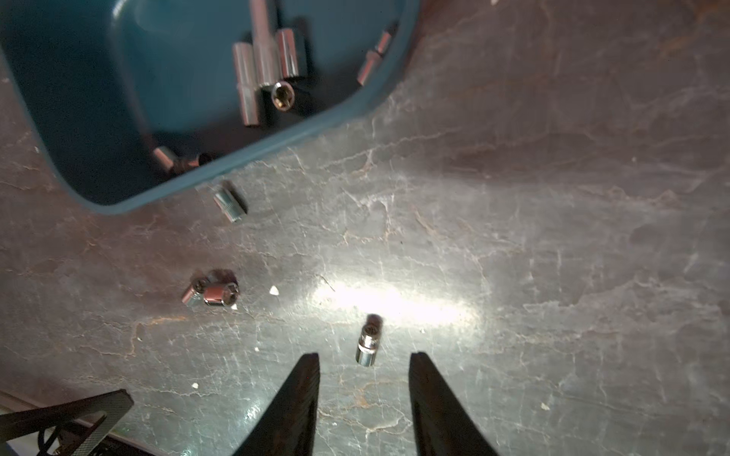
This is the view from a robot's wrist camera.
Do I correct left or right to get aligned with the longer socket at pixel x=272, y=76?
1) right 2) left
2
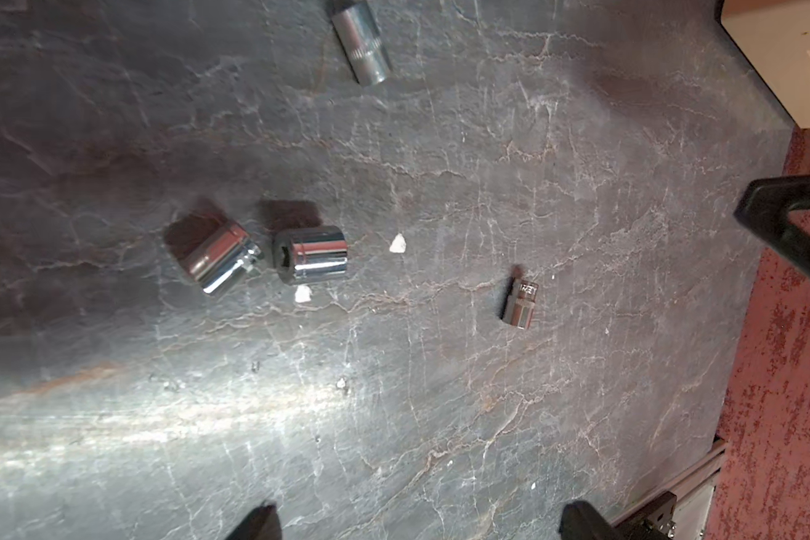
Do I correct left or right to get aligned with the shiny socket at pixel x=308, y=249?
1) left 2) right
1
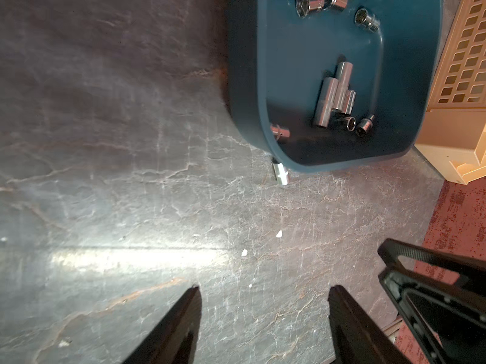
Do I correct left or right to get aligned with the short socket at pixel x=365, y=19?
1) left 2) right
2
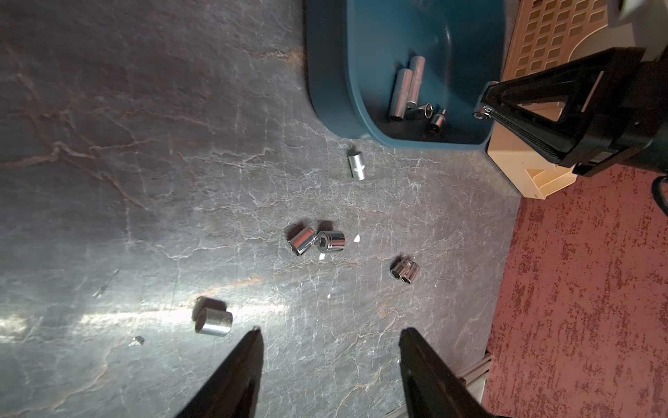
Do I correct left or right to get aligned with the shiny socket at pixel x=404, y=76?
1) right 2) left
1
